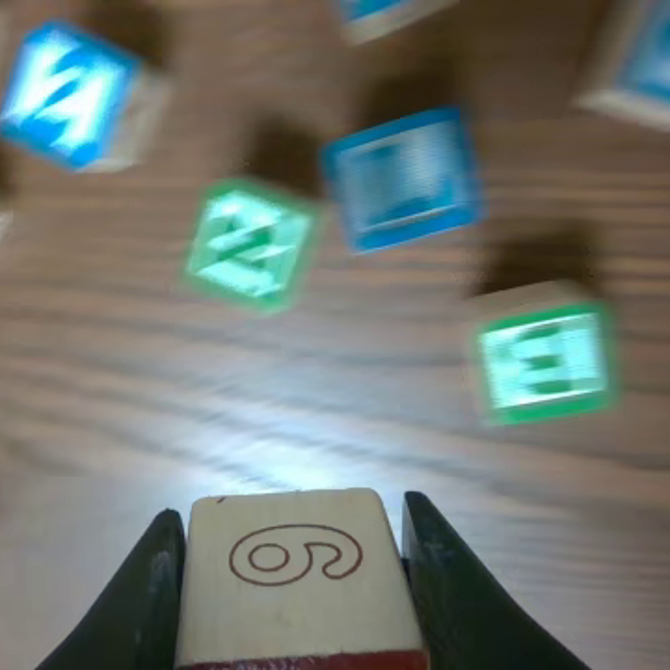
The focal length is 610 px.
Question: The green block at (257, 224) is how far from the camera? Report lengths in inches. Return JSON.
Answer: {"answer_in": 6.4}

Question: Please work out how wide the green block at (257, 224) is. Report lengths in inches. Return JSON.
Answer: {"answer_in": 1.2}

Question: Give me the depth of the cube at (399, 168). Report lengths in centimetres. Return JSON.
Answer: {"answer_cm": 15.3}

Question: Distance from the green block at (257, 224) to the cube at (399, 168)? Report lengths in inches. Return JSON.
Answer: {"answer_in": 1.6}

